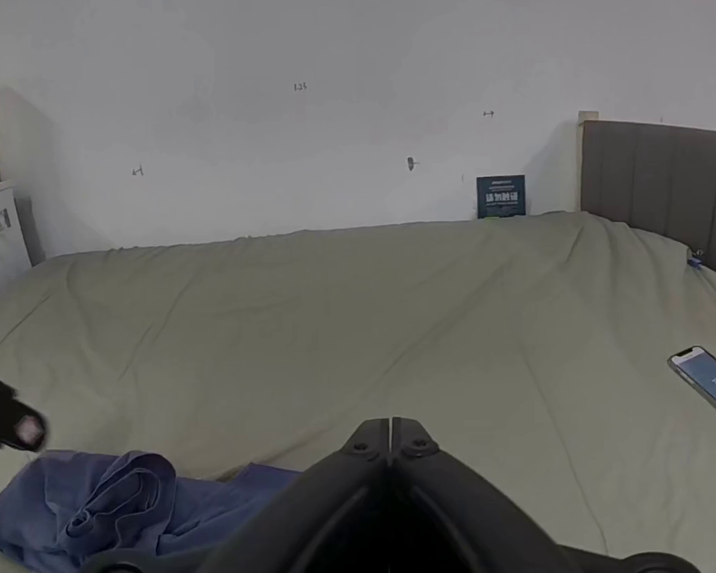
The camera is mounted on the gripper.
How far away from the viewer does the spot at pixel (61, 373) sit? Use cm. 54.5 cm
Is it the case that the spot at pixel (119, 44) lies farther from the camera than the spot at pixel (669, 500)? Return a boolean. True
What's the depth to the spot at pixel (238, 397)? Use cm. 49.2 cm
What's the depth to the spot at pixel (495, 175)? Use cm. 124.4 cm
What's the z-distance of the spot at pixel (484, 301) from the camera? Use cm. 66.0 cm
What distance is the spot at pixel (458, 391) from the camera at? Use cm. 46.4 cm
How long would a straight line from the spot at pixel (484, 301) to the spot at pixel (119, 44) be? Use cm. 147.7 cm
